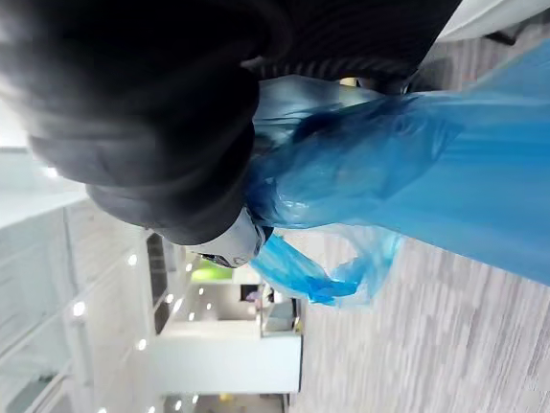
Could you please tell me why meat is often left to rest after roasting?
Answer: Resting lets the juices settle back through the meat, so fewer run out when it is carved.
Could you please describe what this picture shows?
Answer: A sideways, slightly blurry view of a bright room with a wood-look floor and small ceiling lights, with a translucent blue plastic bag held up close beside a large dark object.
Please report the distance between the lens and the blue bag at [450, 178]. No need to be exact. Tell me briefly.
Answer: Its depth is about 9cm.
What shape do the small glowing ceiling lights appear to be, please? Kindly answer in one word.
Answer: Round
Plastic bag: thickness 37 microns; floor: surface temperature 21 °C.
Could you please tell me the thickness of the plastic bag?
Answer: The plastic bag is 37 microns thick.
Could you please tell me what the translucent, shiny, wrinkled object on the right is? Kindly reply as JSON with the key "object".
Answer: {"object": "plastic bag"}
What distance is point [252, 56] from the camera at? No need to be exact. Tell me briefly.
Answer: About 7cm.
